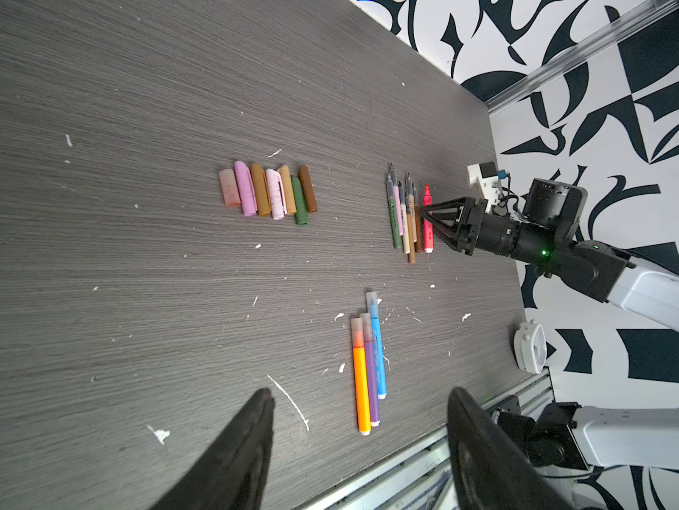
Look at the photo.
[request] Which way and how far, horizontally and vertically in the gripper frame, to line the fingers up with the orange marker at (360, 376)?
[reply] right 0.3in, down 8.8in
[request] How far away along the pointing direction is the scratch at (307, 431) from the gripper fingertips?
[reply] 5.5in
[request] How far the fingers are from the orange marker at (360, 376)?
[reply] 11.7in
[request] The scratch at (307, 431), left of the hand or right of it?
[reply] left
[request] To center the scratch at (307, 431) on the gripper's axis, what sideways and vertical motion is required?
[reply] left 2.2in, down 9.2in
